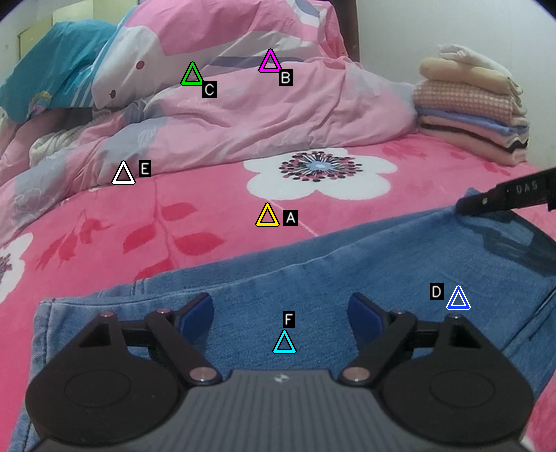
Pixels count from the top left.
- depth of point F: 13.4 cm
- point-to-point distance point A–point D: 21.4 cm
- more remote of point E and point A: Point E
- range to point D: 15.0 cm
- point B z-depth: 51.5 cm
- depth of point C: 50.1 cm
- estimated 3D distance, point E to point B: 41.8 cm
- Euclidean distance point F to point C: 61.4 cm
